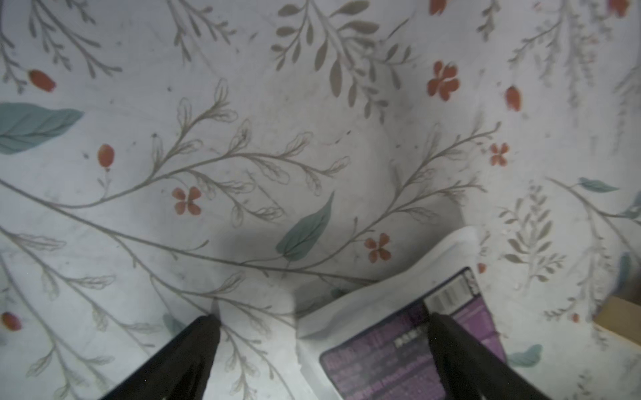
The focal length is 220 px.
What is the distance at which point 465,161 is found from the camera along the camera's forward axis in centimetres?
10.9

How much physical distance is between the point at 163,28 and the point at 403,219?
0.399 feet

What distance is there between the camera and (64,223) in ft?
0.280

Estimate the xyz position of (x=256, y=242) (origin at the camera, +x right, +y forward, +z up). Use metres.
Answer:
(-0.027, 0.096, -0.017)

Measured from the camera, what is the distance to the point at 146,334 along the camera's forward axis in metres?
0.094

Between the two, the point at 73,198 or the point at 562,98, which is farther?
the point at 562,98

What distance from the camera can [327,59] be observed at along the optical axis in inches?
3.69

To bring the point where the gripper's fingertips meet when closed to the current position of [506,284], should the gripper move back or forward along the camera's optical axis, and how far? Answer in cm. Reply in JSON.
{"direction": "forward", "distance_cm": 2.6}

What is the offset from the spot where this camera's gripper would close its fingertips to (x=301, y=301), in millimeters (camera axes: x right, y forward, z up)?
(-8, 5, 8)

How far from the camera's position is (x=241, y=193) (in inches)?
3.68

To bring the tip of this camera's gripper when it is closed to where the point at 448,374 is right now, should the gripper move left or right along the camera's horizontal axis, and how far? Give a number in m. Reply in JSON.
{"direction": "right", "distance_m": 0.047}

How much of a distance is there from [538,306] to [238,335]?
0.525ft

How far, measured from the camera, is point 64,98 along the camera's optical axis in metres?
0.081

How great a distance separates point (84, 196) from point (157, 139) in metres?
0.034

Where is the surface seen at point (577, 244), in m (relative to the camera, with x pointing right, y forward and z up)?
(0.144, 0.126, -0.023)

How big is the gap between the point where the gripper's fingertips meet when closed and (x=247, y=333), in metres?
0.032

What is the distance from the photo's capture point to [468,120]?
10.7cm

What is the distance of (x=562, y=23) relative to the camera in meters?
0.110

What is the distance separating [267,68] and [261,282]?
8.3cm

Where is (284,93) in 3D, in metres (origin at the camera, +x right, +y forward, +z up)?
(-0.015, 0.092, 0.041)

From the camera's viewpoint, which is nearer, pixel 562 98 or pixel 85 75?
pixel 85 75

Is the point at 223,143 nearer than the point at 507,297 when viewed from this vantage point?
Yes

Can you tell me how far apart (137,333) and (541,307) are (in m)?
0.204

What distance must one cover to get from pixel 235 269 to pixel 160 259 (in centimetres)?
3.0

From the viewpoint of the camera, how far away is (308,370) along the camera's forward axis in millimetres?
98
